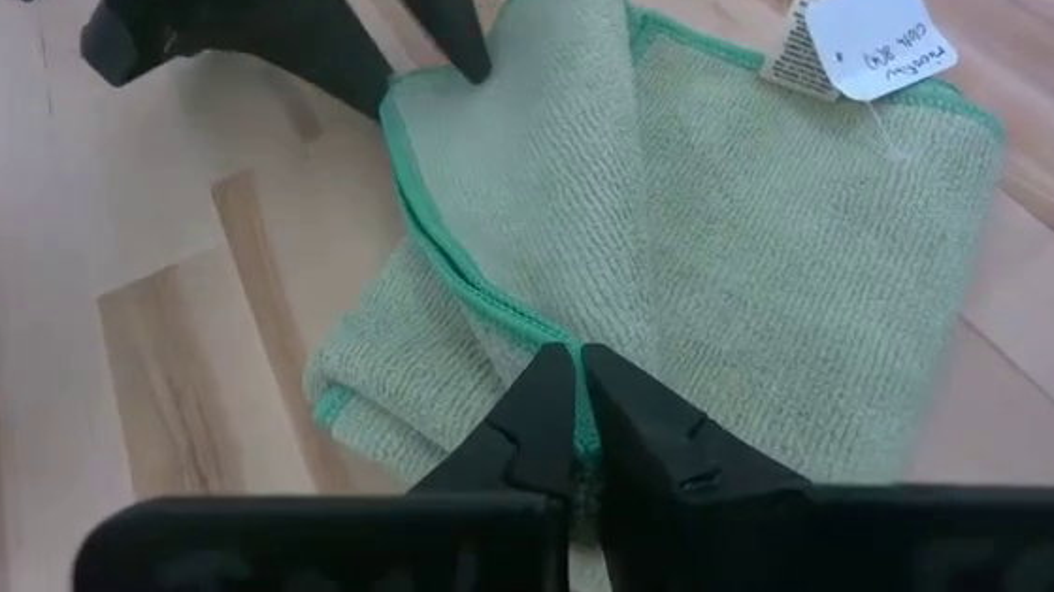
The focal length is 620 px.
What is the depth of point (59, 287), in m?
0.197
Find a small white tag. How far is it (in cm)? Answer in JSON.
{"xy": [881, 46], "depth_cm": 18.9}
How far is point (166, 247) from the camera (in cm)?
20.2
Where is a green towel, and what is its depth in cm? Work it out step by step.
Pixel: (672, 212)
Endpoints: (394, 166), (948, 328)
Span in pixels = √((948 - 394)² + (328 - 166)²) = 577 px
Physical span ≈ 16.0 cm
Depth = focal length × physical span / span in pixels = 620 × 16.0 / 577 = 17.2 cm
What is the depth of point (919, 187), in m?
0.179
